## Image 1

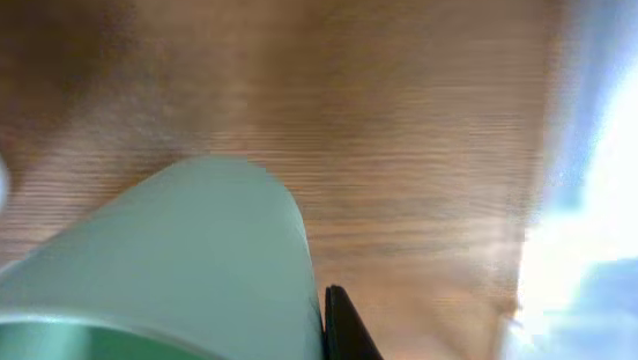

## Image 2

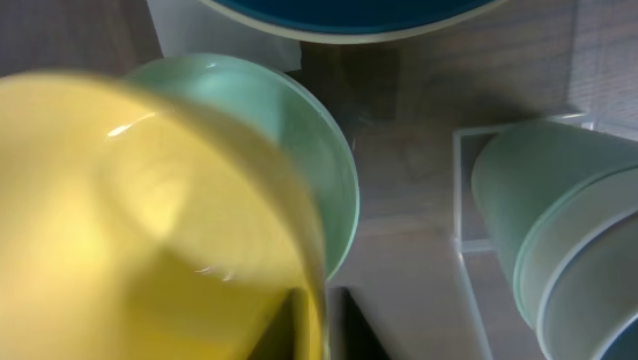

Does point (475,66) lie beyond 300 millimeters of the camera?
no
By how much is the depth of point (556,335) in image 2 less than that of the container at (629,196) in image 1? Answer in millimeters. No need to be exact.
69
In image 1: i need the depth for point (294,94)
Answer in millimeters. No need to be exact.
167
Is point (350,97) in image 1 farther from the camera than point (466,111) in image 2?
no
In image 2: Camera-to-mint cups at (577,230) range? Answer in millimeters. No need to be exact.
115
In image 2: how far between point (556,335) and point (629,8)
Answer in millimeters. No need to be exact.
160
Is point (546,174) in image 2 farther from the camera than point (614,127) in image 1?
no
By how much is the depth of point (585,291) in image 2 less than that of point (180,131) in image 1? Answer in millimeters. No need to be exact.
66
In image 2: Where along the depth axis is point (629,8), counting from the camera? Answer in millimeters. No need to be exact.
173
